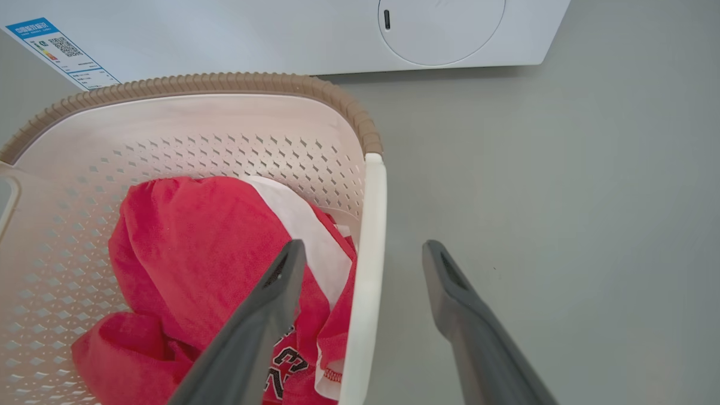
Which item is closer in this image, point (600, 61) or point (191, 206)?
point (191, 206)

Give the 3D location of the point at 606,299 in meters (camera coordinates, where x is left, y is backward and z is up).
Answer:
(-0.203, -0.238, -0.080)

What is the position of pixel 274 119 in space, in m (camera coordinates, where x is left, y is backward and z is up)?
(0.057, -0.196, 0.055)

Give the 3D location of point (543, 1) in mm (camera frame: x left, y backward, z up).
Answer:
(-131, -202, 143)

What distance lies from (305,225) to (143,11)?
0.239m

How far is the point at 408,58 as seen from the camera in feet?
0.875

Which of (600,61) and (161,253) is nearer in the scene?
(161,253)

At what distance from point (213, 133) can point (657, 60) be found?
44.6cm

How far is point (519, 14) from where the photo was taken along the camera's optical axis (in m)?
0.214

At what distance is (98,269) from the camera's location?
24.7cm

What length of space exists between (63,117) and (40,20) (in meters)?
0.178

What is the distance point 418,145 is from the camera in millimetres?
312

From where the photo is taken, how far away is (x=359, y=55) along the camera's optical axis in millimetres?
269

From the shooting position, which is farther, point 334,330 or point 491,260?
point 491,260

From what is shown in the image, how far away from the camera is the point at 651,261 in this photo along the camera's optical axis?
0.241 meters

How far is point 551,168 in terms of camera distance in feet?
0.922

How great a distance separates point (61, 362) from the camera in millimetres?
216

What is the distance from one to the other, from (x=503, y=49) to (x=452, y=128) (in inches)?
3.43

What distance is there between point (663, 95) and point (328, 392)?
0.413 m

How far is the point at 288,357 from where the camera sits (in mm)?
199

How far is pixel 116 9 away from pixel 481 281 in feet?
1.330
